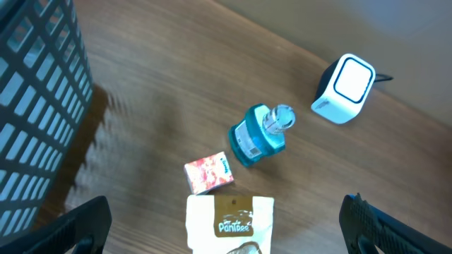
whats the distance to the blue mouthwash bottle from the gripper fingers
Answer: 23.3 centimeters
